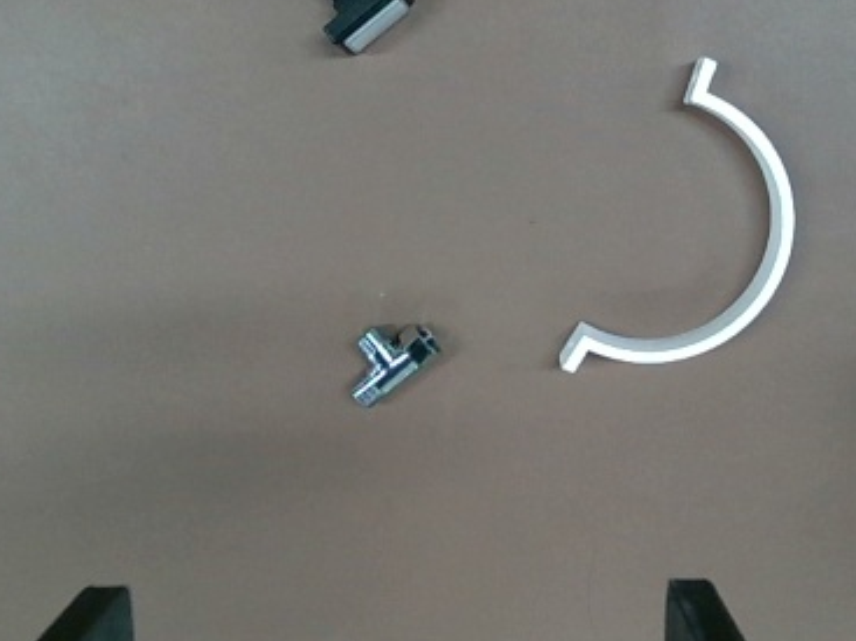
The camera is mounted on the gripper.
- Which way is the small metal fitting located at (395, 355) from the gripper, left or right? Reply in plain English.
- To reach the small metal fitting located at (395, 355), the hand has to go left.
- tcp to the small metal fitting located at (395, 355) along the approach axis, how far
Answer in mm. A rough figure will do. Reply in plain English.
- Looking down the gripper's axis, the fingertips are behind the small metal fitting located at (395, 355) by 368 millimeters.
